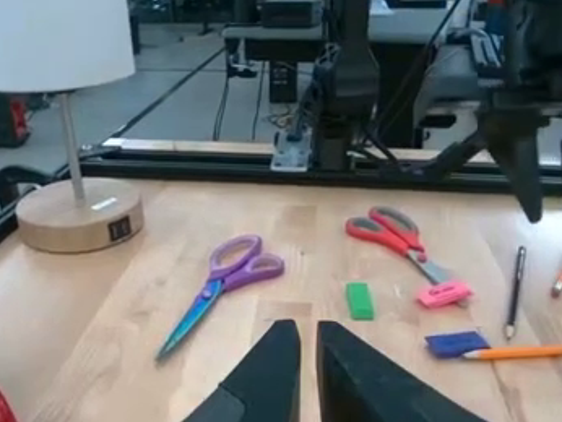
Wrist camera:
Gust hitting the pink eraser at 445,292 on its centre-facing side: would it move right or left in the photo? Right
If the green eraser at 359,297 and the blue eraser at 449,344 were swept rightward together in the camera's view, which of the blue eraser at 449,344 or the green eraser at 359,297 would be at the back, liable to be bumped from behind? The green eraser
Is it wrong to say the blue eraser at 449,344 isn't to the right of the green eraser at 359,297? Yes
Turn the image upside down: which of the blue eraser at 449,344 or the purple-teal scissors would now appear lower? The purple-teal scissors
To blur out the pink eraser at 445,292 for privacy, which half of the image can stay sharp, right or left? Left
